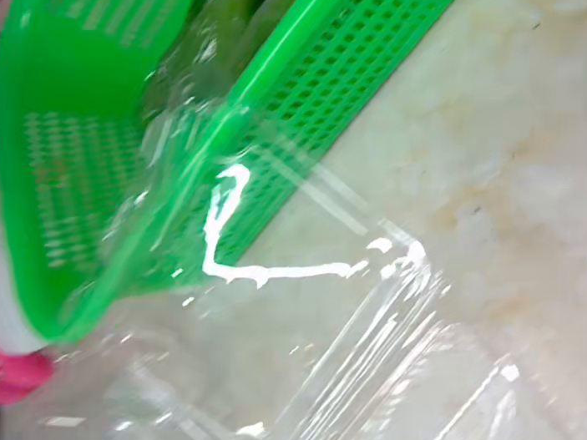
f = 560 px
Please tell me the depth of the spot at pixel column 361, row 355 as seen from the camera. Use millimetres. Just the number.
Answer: 324
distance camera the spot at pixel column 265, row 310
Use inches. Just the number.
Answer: 15.5
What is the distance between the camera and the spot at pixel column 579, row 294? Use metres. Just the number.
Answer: 0.228
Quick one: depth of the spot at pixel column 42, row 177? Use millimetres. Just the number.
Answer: 458
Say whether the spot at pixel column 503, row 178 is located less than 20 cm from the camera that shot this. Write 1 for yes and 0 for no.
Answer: 0
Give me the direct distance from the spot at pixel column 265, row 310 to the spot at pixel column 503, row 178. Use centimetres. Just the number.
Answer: 18.9
